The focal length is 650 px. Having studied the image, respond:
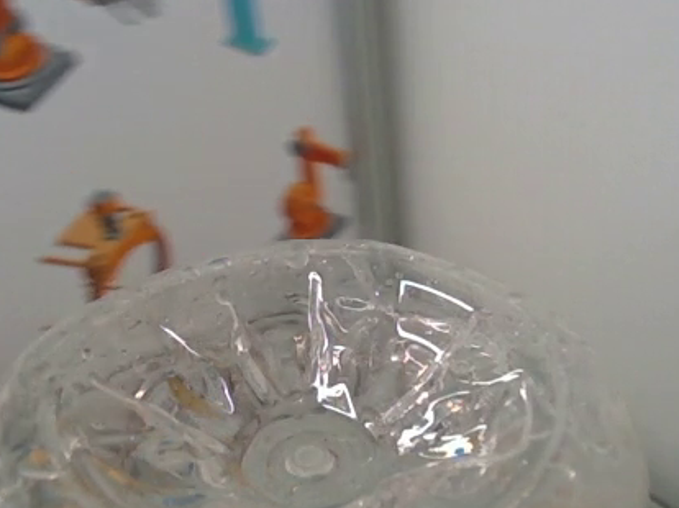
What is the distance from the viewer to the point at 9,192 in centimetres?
66.5

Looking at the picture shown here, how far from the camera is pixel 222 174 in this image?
0.80 metres

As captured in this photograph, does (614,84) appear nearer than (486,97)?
Yes

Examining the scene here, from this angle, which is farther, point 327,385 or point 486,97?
point 486,97

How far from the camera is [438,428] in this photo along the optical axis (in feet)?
0.35

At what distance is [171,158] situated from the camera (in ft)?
2.49

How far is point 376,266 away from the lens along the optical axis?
127 millimetres

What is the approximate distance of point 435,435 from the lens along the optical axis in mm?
107

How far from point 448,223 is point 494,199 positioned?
4.30 inches

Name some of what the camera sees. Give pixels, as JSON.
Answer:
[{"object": "clear blue-label bottle", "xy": [307, 436]}]

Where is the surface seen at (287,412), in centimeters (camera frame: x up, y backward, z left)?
(-2.9, -11.6, 0.9)

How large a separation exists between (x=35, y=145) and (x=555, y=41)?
0.54 meters

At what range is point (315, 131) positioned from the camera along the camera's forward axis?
861 mm

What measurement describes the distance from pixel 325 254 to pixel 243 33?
2.276 ft

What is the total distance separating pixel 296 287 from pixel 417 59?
77.6cm

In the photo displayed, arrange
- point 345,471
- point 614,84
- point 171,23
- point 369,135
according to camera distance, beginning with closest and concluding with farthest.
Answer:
point 345,471 → point 614,84 → point 171,23 → point 369,135

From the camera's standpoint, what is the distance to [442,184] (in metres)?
0.89

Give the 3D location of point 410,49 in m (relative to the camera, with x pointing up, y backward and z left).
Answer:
(0.261, -0.855, -0.091)
